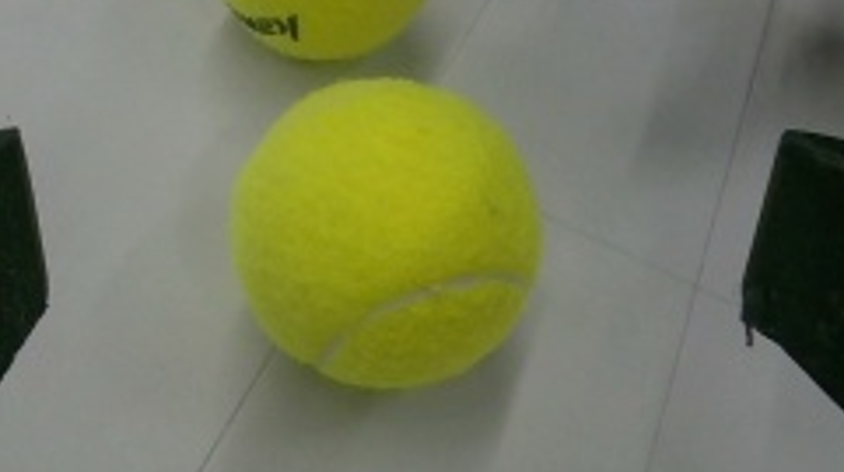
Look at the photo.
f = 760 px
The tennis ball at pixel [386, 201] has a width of 0.06m.
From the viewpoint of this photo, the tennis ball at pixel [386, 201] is 0.14m away.
